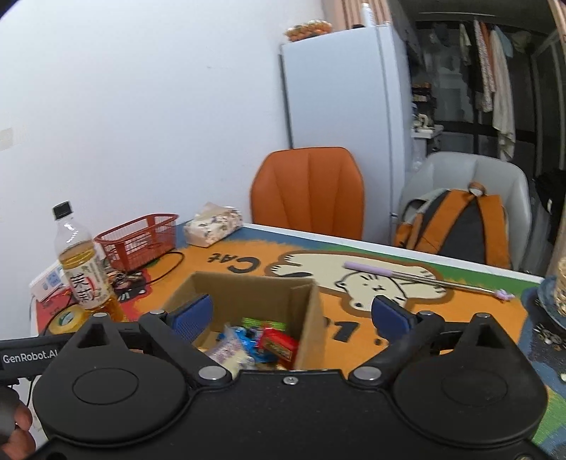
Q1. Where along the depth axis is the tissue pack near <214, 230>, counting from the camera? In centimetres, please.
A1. About 62.4 centimetres.

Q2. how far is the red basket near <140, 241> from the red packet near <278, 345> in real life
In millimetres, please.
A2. About 440 millimetres.

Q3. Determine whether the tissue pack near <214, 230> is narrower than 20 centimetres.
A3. Yes.

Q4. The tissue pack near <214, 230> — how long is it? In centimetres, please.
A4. About 15.2 centimetres.

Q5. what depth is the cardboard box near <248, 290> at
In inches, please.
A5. About 11.5 inches.

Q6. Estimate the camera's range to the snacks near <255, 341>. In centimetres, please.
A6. About 28.0 centimetres.

